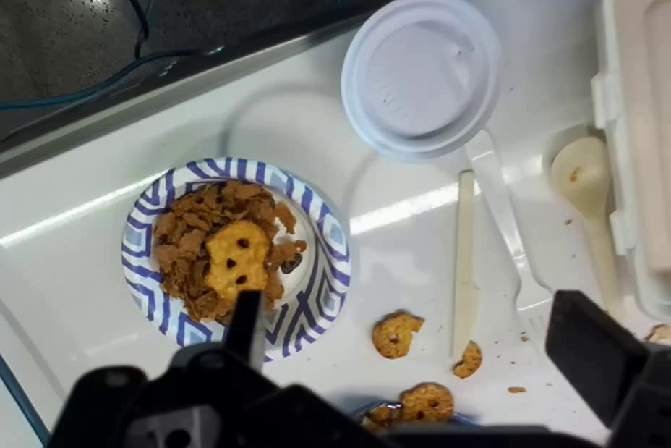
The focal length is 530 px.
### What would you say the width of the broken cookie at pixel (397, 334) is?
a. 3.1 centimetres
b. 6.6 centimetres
a. 3.1 centimetres

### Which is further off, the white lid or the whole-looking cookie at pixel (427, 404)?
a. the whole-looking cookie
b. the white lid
a. the whole-looking cookie

